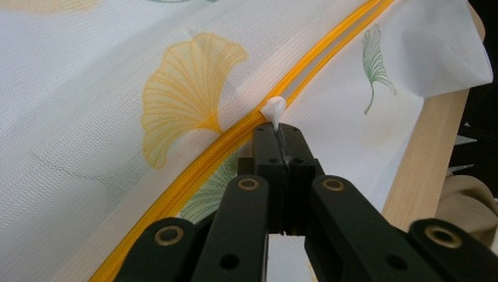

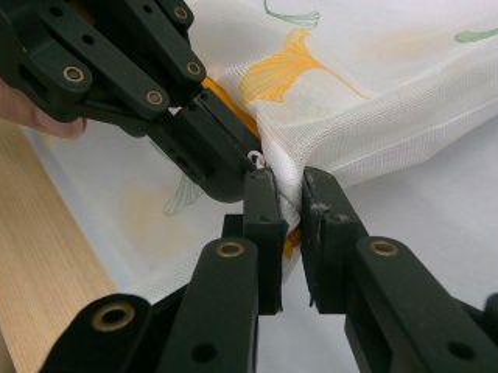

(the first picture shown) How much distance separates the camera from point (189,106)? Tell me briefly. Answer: Somewhere near 0.124 metres.
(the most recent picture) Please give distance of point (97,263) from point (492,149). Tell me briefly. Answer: They're about 0.216 metres apart.
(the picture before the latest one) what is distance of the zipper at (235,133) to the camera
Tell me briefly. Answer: The camera is 0.122 metres from the zipper at (235,133).
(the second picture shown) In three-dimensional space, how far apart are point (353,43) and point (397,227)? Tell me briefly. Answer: I get 0.114 metres.
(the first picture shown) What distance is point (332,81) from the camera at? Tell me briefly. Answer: That's 0.171 metres.
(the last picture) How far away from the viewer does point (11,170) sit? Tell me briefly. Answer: It's roughly 0.245 metres from the lens.
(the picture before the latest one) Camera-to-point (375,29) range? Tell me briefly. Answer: 0.201 metres, roughly.
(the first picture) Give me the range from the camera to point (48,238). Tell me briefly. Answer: Depth: 0.093 metres.
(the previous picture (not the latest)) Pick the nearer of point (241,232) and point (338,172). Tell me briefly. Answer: That's point (241,232).
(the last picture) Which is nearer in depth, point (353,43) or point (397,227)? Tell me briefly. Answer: Point (397,227).
